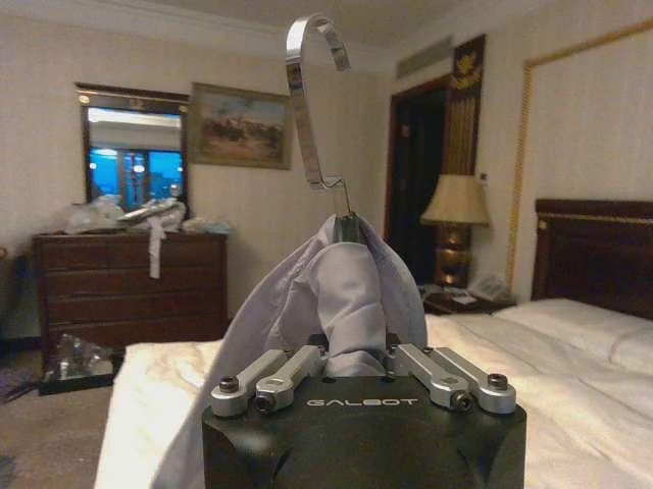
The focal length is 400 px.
Q1. Guess how far the point at (472,228) is from the lens. (Unit: m)
A1. 2.85 metres

Q2. If I drew a straight line from the point at (472,228) to the point at (33,57), how long would it be, in m?
A2. 3.27 metres

Q3. Depth-wise, the point at (530,169) or the point at (635,253): which comes first?
A3. The point at (635,253)

Q4. Depth ordering question: the point at (550,364) in front of the point at (33,57) relative to the camera?
A4. Yes

Q5. Taking depth into account, what's the distance between the point at (522,122) and the point at (487,289), in m?
A5. 1.04 metres

Q6. I want to know how far the point at (487,289) is from the camera. (Unit: m)
A6. 2.40 metres

